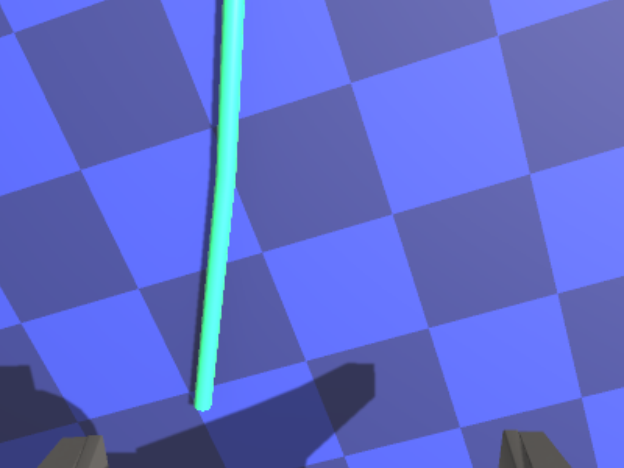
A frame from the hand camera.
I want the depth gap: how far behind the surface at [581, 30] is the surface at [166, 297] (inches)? around 0.9 in
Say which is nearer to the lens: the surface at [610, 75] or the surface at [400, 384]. the surface at [610, 75]
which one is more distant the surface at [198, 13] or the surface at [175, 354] the surface at [175, 354]
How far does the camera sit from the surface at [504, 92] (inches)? around 5.0 in
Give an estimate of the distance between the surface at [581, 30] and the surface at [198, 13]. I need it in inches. around 2.5 in
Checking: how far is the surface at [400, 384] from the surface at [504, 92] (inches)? around 2.4 in
